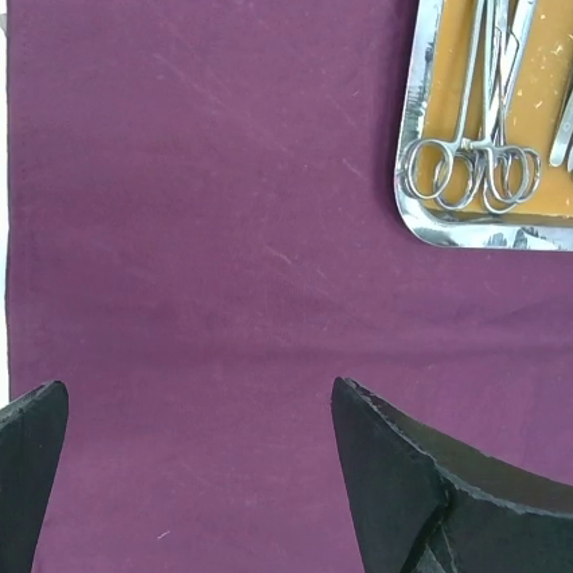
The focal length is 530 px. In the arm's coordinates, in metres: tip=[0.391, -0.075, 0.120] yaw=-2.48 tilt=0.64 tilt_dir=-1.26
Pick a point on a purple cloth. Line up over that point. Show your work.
Purple cloth: pixel (215, 260)
Where the gripper would land: (153, 297)
Gap right in the image ≈ 0.030 m
Gap up in the image ≈ 0.016 m
Image right, in the arm's axes = (cos(yaw), sin(yaw)) = (cos(-2.48), sin(-2.48)) = (-0.789, -0.614)
Image up, in the arm's axes = (-sin(yaw), cos(yaw)) = (0.614, -0.789)
Move = gap right * image right + gap up * image up = 0.030 * (-0.789, -0.614) + 0.016 * (0.614, -0.789) = (-0.014, -0.031) m
New position = tip + move = (0.391, -0.075) + (-0.014, -0.031) = (0.377, -0.106) m
Length of the move = sqrt((-0.014)^2 + (-0.031)^2) = 0.034 m
Lined up already (within 0.02 m)? 0.034 >= 0.02, so no
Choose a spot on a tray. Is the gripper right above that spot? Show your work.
Tray: pixel (518, 230)
Where the gripper would land: (153, 297)
Gap right in the image ≈ 0.195 m
Gap up in the image ≈ 0.028 m
Image right, in the arm's axes = (cos(yaw), sin(yaw)) = (cos(-2.48), sin(-2.48)) = (-0.789, -0.614)
Image up, in the arm's axes = (-sin(yaw), cos(yaw)) = (0.614, -0.789)
Move = gap right * image right + gap up * image up = 0.195 * (-0.789, -0.614) + 0.028 * (0.614, -0.789) = (-0.137, -0.142) m
New position = tip + move = (0.391, -0.075) + (-0.137, -0.142) = (0.254, -0.217) m
Length of the move = sqrt((-0.137)^2 + (-0.142)^2) = 0.197 m
Lined up (within 0.02 m)? 0.197 >= 0.02, so no
